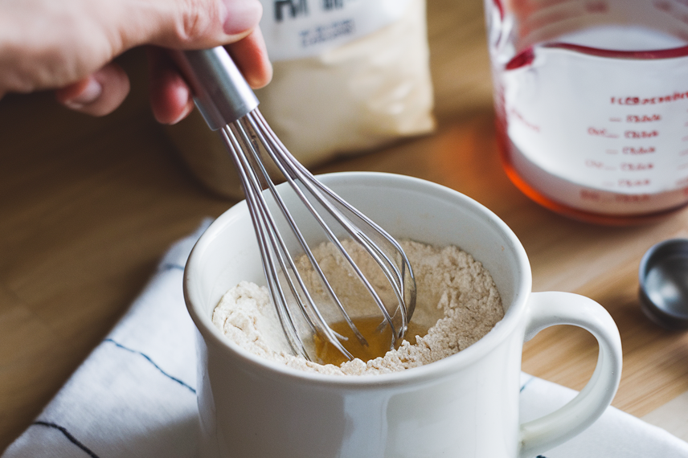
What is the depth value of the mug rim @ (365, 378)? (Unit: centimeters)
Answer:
33.9cm
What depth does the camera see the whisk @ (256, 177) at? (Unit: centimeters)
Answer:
42.1cm
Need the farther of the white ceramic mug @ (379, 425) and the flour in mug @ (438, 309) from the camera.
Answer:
the flour in mug
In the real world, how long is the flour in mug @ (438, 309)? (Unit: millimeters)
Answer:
82mm
